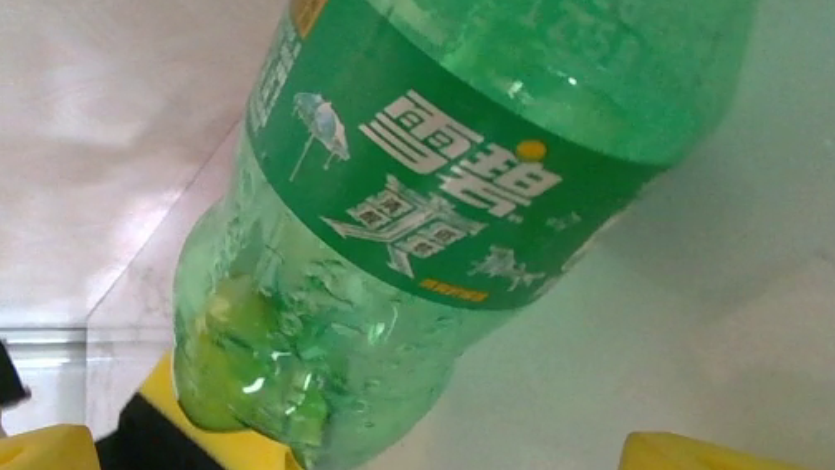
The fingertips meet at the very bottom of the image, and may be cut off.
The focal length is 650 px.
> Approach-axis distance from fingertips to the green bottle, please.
Roughly 6 mm
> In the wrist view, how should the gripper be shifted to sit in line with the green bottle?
Right by 17 mm; up by 58 mm
